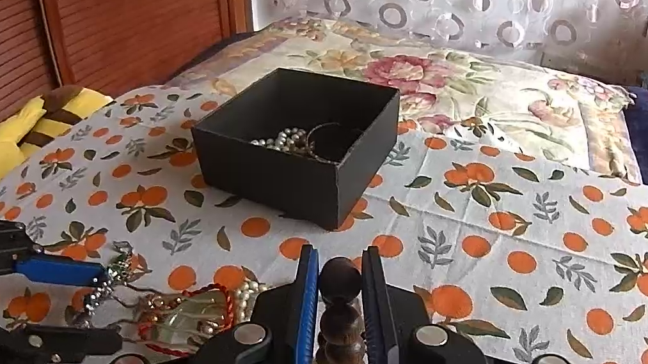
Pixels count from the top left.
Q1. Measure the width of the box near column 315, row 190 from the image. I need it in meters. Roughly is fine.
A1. I'd estimate 0.14 meters.

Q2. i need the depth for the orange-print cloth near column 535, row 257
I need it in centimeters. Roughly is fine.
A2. I'd estimate 25 centimeters.

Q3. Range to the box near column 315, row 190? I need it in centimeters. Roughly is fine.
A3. 26 centimeters from the camera.

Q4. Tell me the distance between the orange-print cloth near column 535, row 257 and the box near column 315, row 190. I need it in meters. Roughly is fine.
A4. approx 0.16 meters

